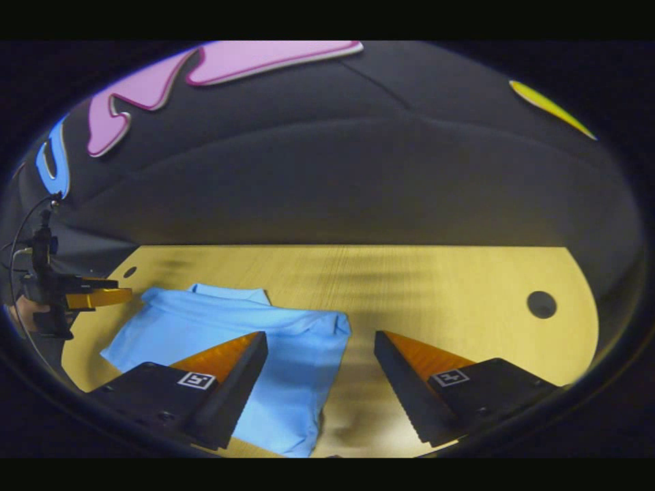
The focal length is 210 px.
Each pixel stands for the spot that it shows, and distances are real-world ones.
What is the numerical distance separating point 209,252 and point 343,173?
0.357m

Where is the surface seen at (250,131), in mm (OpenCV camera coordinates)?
(-73, -131, 161)

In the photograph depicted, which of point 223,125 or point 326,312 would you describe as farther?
point 326,312

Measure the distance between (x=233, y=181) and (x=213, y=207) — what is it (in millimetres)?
77

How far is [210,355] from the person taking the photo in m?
0.089

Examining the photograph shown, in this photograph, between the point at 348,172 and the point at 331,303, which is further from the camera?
the point at 331,303

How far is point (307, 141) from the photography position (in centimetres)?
17.6

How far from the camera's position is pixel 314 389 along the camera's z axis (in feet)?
0.552

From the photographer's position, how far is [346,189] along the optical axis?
23.5cm

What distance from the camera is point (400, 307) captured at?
0.247 meters

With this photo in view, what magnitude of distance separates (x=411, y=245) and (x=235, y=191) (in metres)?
0.295

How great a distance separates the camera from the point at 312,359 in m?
0.202

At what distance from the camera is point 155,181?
0.205 meters

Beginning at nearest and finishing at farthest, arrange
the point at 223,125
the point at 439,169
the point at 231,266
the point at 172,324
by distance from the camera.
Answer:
the point at 223,125 → the point at 439,169 → the point at 172,324 → the point at 231,266

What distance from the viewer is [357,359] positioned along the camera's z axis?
19.9 centimetres

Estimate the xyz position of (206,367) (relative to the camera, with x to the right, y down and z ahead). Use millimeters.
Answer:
(-63, 71, 74)

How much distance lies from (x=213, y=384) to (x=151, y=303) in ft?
1.273
